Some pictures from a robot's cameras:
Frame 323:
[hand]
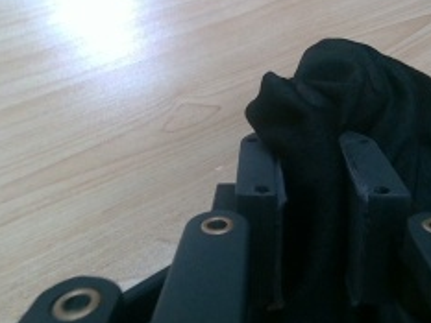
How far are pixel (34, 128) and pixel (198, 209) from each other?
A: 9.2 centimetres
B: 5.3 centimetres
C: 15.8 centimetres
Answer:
A
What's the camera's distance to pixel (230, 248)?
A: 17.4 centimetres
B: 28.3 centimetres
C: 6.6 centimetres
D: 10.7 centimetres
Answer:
C
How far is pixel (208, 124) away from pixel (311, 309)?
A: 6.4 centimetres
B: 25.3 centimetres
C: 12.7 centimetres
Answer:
C
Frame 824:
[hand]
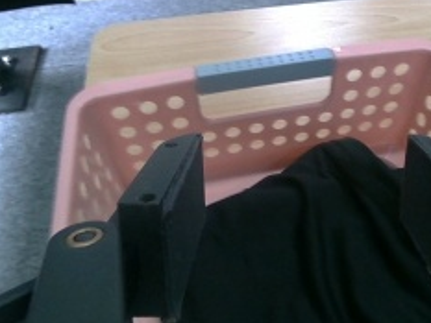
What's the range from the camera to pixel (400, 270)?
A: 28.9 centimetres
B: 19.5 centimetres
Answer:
B
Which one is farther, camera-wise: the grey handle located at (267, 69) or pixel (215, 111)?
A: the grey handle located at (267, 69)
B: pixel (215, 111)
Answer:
B
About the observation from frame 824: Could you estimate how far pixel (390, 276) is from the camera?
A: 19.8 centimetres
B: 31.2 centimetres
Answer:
A
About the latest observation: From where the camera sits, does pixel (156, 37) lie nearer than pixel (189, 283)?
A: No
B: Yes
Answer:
A
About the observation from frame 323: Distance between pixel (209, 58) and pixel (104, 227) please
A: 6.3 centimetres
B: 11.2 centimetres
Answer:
B
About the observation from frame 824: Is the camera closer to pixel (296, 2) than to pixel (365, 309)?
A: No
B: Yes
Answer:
A
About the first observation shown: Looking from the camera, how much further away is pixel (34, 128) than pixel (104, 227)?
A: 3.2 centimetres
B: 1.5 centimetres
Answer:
A
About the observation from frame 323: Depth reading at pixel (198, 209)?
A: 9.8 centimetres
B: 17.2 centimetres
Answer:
B
